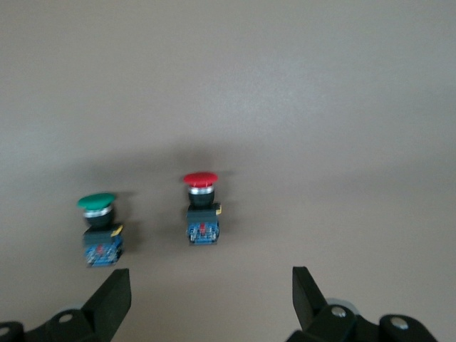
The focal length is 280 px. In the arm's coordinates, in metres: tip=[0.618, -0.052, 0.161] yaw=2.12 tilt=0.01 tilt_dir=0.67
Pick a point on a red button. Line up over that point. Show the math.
Red button: pixel (201, 207)
Spot straight below the gripper: (218, 206)
Gap right in the image: about -0.019 m
Gap up in the image: about 0.000 m
Image right, in the arm's axes = (cos(yaw), sin(yaw)) = (cos(2.12), sin(2.12)) = (-0.522, 0.853)
Image up, in the arm's axes = (-sin(yaw), cos(yaw)) = (-0.853, -0.522)
Move = gap right * image right + gap up * image up = -0.019 * (-0.522, 0.853) + 0.000 * (-0.853, -0.522) = (0.010, -0.016) m
New position = tip + move = (0.618, -0.052) + (0.010, -0.016) = (0.628, -0.068) m
Distance to move = sqrt(0.010^2 + (-0.016)^2) = 0.019 m
Lined up before moving (within 0.02 m)? 0.019 < 0.02, so yes
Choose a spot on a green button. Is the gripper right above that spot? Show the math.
Green button: pixel (100, 229)
Spot straight below the gripper: (218, 206)
Gap right in the image: about -0.137 m
Gap up in the image: about -0.024 m
Image right, in the arm's axes = (cos(yaw), sin(yaw)) = (cos(2.12), sin(2.12)) = (-0.522, 0.853)
Image up, in the arm's axes = (-sin(yaw), cos(yaw)) = (-0.853, -0.522)
Move = gap right * image right + gap up * image up = -0.137 * (-0.522, 0.853) + (-0.024) * (-0.853, -0.522) = (0.092, -0.104) m
New position = tip + move = (0.618, -0.052) + (0.092, -0.104) = (0.710, -0.156) m
Distance to move = sqrt(0.092^2 + (-0.104)^2) = 0.139 m
Lined up (within 0.02 m)? 0.139 >= 0.02, so no
